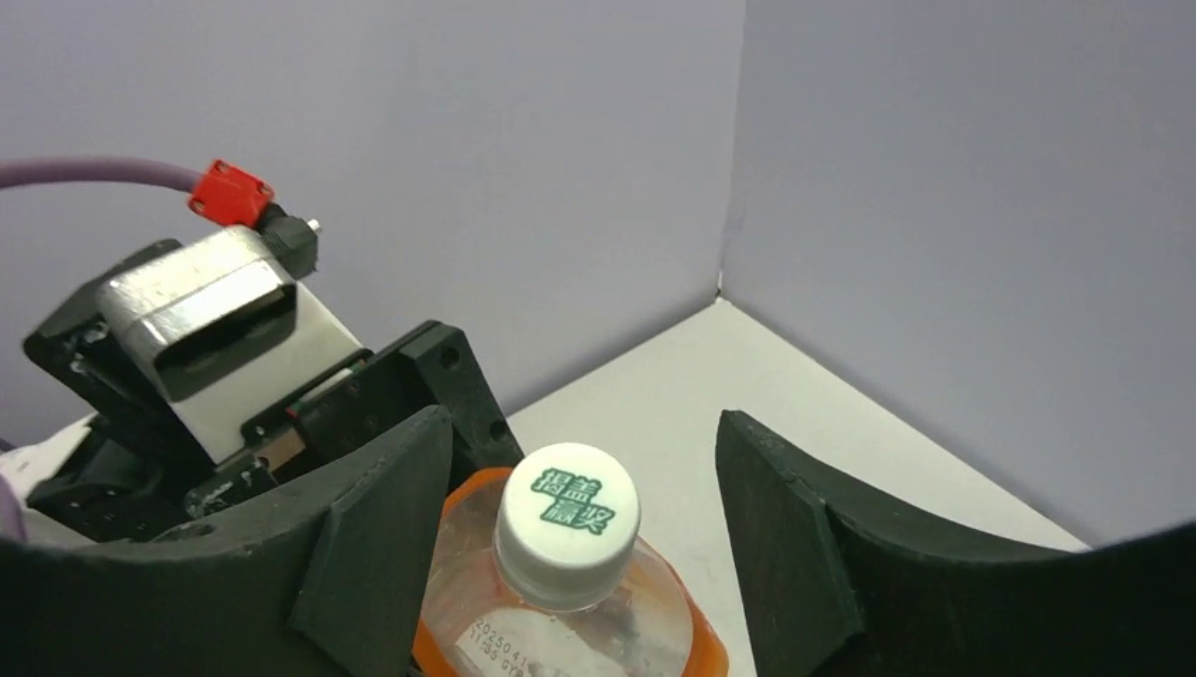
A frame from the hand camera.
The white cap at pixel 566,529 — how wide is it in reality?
29 millimeters
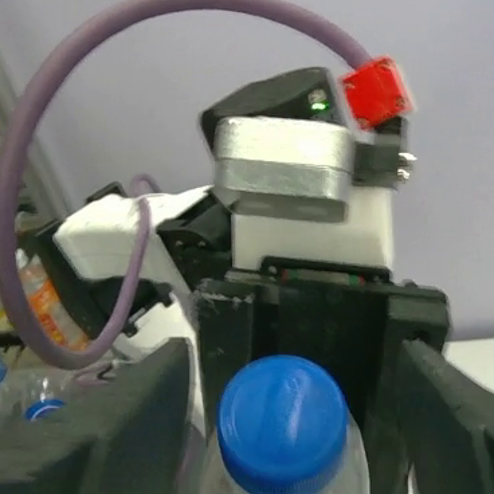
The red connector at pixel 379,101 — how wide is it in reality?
18 millimeters
